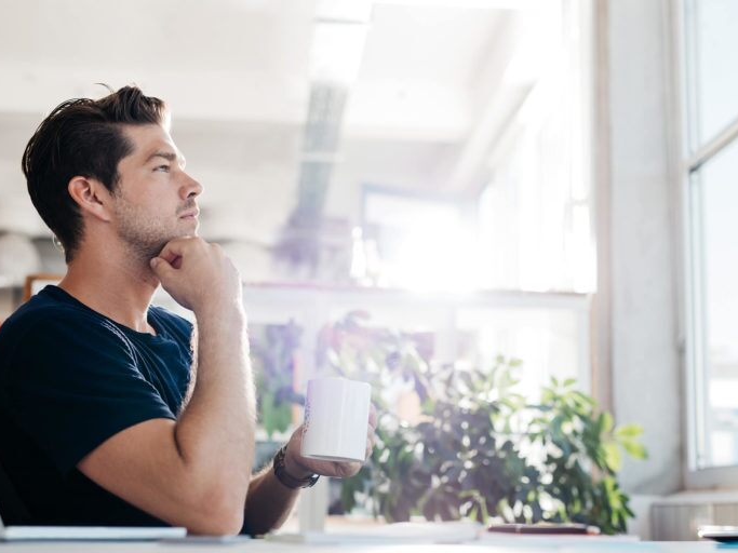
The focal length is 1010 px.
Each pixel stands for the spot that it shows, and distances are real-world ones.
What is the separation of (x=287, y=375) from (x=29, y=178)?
1.36 meters

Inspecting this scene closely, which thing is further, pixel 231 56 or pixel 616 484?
pixel 231 56

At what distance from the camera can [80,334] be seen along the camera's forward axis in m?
1.39

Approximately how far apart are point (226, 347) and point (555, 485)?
171cm

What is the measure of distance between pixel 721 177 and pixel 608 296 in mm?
533

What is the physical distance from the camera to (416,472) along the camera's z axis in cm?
285

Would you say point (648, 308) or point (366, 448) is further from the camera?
point (648, 308)

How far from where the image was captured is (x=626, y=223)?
3337 mm

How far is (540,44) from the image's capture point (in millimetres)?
5362

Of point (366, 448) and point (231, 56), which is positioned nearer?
point (366, 448)

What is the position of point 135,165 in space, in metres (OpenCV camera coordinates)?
(-0.39, -0.19, 1.71)

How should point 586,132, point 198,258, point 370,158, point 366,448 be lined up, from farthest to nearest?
point 370,158, point 586,132, point 198,258, point 366,448

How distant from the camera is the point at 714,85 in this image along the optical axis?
10.3 feet

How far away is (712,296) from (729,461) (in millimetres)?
519

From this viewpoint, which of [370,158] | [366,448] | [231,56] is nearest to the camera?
[366,448]

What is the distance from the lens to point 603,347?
129 inches

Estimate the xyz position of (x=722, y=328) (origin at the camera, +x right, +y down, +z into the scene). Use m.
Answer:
(1.04, 0.15, 2.98)

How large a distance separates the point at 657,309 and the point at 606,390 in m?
0.32

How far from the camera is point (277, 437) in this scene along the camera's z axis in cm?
298

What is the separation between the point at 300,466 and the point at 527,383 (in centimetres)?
182

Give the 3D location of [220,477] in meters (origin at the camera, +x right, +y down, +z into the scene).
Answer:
(-0.18, 0.25, 1.26)

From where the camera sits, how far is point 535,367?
317cm

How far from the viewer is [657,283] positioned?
10.9ft
